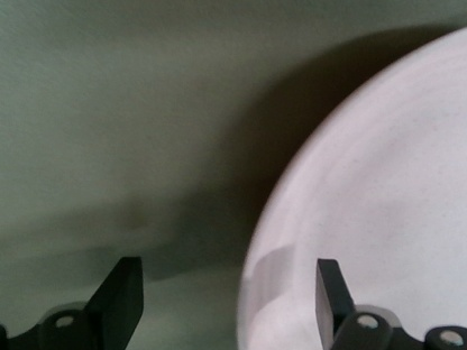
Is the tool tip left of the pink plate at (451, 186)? yes
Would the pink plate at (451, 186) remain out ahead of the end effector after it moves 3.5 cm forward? no
